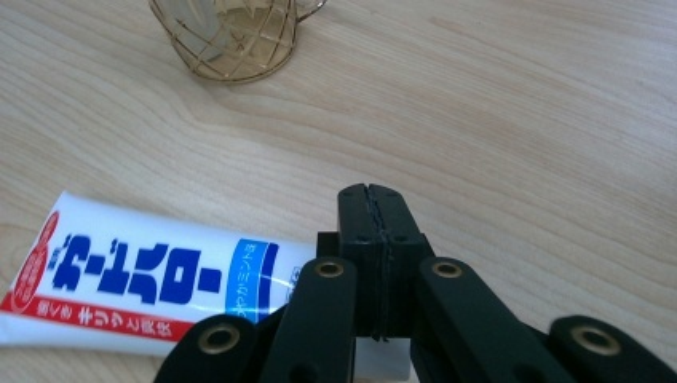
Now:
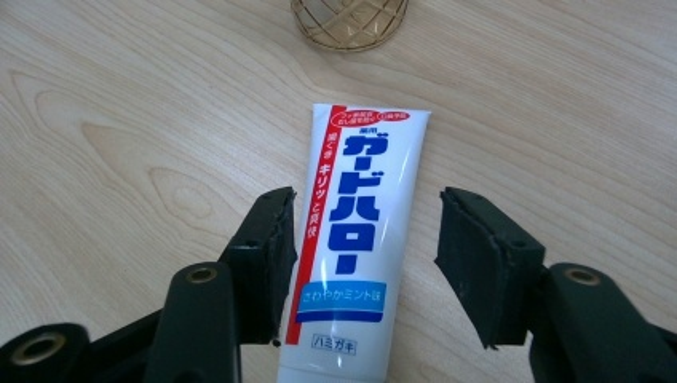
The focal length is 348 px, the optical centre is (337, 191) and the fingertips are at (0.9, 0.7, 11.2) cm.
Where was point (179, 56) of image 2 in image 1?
[49, 98]
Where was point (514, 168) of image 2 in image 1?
[413, 196]
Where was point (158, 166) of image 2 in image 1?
[3, 223]
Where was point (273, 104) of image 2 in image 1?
[148, 144]
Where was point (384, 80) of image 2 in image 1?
[272, 111]
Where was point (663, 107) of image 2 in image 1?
[565, 121]
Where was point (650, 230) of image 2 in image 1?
[564, 255]
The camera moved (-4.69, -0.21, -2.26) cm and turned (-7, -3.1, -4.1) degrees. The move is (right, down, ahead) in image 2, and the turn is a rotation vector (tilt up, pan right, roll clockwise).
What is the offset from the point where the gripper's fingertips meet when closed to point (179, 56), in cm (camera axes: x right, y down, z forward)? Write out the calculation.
Same point in image 1: (49, 98)
Lens distortion: small
With the camera's turn undone = (49, 98) rotated by (7, 3.1, 4.1) degrees = (77, 36)
Disparity in x = 77 - 179 = -102 px
Pixels from centre = 77 - 337 = -260 px
Depth = (focal length × move right - pixels from centre × move ahead) / disparity = (348 × (-4.69) - (-260) × (-2.26)) / (-102) = (-1632.12 - 587.6) / (-102) = -2219.72 / (-102) = 21.8 cm
Right of the camera = (x - centre x) × depth / focal length = (179 - 337) × 21.8 / 348 = -9.9 cm
Down from the camera = (y - centre y) × depth / focal length = (56 - 191) × 21.8 / 348 = -8.5 cm
From the fingertips = (right, down, depth) - fingertips = (-9.9, -8.5, 21.8) - (0.9, 0.7, 11.2) = (-10.8, -9.2, 10.6) cm
Between the fingers? no
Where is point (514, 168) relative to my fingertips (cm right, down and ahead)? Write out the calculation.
Same point in image 1: (413, 196)
Lens distortion: small
With the camera's turn undone = (413, 196) rotated by (7, 3.1, 4.1) degrees = (434, 159)
Disparity in x = 434 - 514 = -80 px
Pixels from centre = 434 - 337 = 97 px
Depth = (focal length × move right - pixels from centre × move ahead) / disparity = (348 × (-4.69) - 97 × (-2.26)) / (-80) = (-1632.12 - (-219.22)) / (-80) = -1412.9 / (-80) = 17.7 cm
Right of the camera = (x - centre x) × depth / focal length = (514 - 337) × 17.7 / 348 = 9.0 cm
Down from the camera = (y - centre y) × depth / focal length = (168 - 191) × 17.7 / 348 = -1.2 cm
From the fingertips = (right, down, depth) - fingertips = (9.0, -1.2, 17.7) - (0.9, 0.7, 11.2) = (8.1, -1.9, 6.5) cm
Between the fingers? no
